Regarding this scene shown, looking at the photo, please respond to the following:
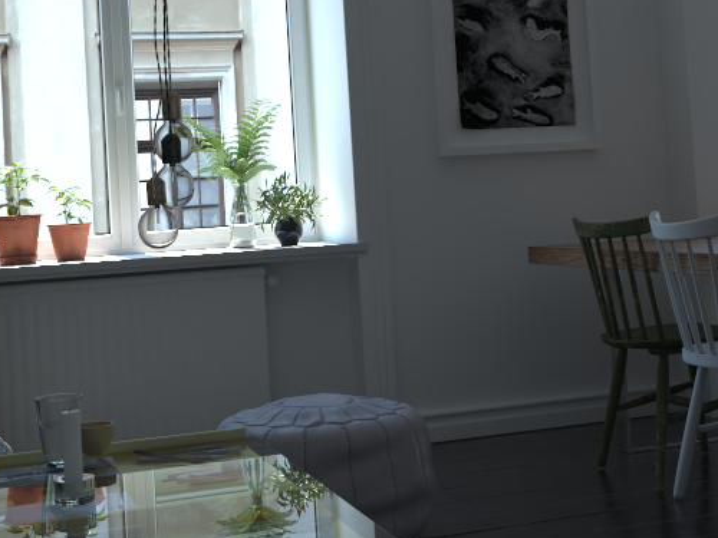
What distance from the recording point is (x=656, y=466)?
3.89m

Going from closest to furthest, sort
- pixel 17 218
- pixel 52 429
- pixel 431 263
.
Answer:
1. pixel 52 429
2. pixel 17 218
3. pixel 431 263

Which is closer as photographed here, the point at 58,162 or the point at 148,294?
the point at 148,294

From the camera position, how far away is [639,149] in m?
5.07

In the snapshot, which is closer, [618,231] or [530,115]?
[618,231]

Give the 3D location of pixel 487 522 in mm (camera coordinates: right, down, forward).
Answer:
(362, 708, 3635)

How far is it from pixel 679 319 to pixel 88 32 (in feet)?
8.46

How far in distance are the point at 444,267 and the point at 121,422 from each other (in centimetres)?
132

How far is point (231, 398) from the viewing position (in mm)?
4639

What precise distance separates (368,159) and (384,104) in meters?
0.23

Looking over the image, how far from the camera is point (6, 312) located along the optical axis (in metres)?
4.39

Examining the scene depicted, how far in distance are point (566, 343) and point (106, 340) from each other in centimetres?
177

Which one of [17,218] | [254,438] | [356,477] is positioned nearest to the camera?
[356,477]

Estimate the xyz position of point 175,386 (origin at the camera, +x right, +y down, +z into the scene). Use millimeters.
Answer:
(-651, 413, 4576)

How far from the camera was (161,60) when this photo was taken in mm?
4976

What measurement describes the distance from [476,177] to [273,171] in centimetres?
84

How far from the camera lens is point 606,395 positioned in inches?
198

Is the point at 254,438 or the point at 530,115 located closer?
the point at 530,115

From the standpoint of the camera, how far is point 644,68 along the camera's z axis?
5.07 metres

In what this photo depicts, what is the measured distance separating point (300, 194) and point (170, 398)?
2.90 ft

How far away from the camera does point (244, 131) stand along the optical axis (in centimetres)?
483

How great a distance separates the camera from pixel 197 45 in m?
5.02

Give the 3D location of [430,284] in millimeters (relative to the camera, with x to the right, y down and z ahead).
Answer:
(270, 56, 4824)
